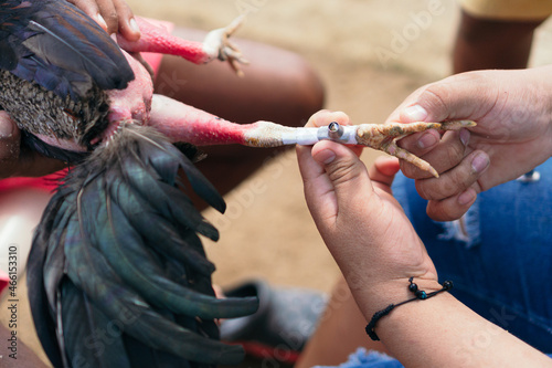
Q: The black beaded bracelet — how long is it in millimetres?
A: 62
